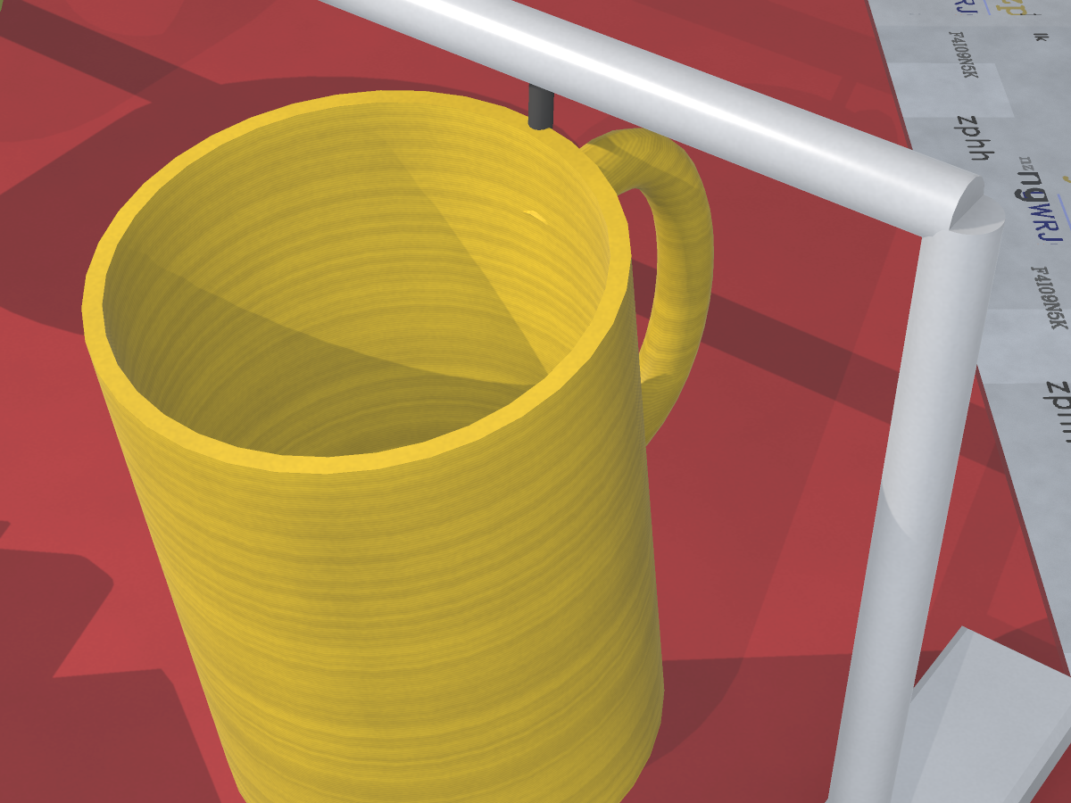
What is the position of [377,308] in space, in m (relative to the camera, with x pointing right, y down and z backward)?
(-0.027, -0.016, -0.373)

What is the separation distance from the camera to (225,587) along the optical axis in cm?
31.7

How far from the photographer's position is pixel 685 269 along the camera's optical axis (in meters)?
0.382

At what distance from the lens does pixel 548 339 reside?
1.202 ft

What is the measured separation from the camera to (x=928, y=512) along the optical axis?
325mm

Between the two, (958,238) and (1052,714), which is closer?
(958,238)

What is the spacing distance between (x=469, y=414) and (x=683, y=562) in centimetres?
10.4

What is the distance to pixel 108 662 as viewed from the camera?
17.84 inches

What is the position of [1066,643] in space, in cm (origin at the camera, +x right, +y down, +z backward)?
(37.4, 17.1, -153.9)

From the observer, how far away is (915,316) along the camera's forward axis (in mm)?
305

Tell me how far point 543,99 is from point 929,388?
73 millimetres

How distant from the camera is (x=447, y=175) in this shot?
35.0 centimetres

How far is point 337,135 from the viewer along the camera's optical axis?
1.132 ft

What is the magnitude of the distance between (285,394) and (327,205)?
0.040 meters

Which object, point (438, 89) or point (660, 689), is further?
point (438, 89)

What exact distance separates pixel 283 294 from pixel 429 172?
0.112 feet

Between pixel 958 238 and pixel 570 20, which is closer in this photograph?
pixel 958 238

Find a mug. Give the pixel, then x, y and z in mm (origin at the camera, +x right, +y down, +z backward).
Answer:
[386, 336], at (-26, -11, -378)
